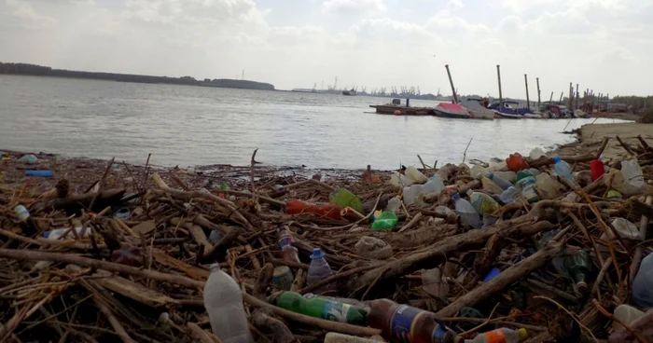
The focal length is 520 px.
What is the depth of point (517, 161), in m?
5.51
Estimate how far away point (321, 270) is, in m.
2.79
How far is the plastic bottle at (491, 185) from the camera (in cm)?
475.4
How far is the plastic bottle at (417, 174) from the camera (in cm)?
610.5
